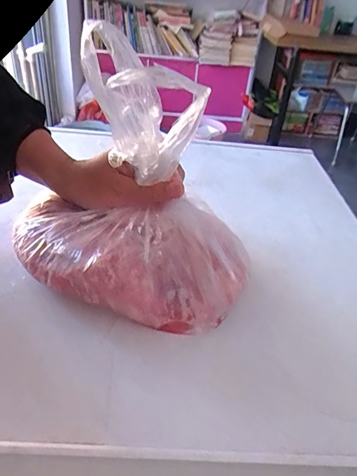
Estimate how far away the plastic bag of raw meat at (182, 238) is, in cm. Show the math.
Edge pixels: (191, 79), (111, 310)
True size ≈ 18.7 cm
Size in the image = sqrt((191 - 111)^2 + (310 - 79)^2) = 244 px
Focal length ≈ 380 px
Distance = focal length * true size / size in the image = 380 * 18.7 / 244 = 29.1 cm
